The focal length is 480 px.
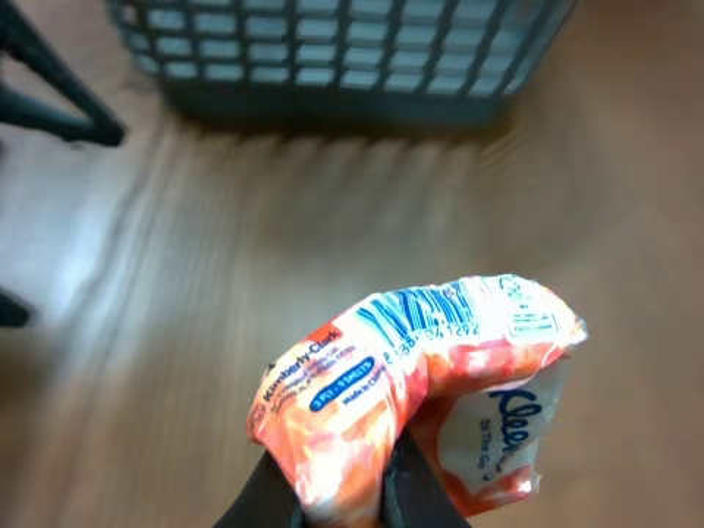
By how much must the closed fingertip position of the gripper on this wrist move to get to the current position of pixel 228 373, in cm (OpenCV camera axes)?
(-7.9, 3.6, 21.3)

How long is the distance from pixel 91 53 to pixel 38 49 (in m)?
0.29

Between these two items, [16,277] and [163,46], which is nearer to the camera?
[16,277]

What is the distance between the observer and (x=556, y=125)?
46.0 cm

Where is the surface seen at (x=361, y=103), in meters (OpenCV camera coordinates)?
(0.008, -0.139, 0.412)

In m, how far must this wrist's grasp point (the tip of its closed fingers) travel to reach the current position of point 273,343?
0.23

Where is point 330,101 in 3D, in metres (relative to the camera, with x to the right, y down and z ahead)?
(-0.018, -0.139, 0.407)

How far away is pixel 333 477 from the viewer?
0.223ft

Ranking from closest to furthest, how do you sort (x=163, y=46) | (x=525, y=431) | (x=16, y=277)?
(x=525, y=431)
(x=16, y=277)
(x=163, y=46)

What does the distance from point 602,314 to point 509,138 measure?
18.2 cm

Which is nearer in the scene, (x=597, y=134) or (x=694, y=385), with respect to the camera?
(x=694, y=385)

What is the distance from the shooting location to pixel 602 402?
1.061ft

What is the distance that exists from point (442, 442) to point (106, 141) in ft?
0.71

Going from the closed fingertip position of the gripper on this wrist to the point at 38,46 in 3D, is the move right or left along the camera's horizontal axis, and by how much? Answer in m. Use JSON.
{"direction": "left", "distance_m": 0.135}

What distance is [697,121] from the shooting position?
1.589 feet

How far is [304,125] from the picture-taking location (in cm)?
42.6

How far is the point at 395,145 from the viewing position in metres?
0.42

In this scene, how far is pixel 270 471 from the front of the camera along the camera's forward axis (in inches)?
2.69

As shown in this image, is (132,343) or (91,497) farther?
(132,343)

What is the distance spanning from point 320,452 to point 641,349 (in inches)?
13.92

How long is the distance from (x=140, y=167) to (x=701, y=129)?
537 millimetres

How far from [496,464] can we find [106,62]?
0.49m

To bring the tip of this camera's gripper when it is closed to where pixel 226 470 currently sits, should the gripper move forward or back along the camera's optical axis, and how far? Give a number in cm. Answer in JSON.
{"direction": "forward", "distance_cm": 18.5}

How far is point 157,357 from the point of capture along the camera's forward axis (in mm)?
309

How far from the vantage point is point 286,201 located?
38.2 cm

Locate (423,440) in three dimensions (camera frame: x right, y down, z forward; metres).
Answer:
(0.015, 0.038, 0.102)

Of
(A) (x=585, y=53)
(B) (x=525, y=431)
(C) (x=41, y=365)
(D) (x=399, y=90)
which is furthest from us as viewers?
(A) (x=585, y=53)
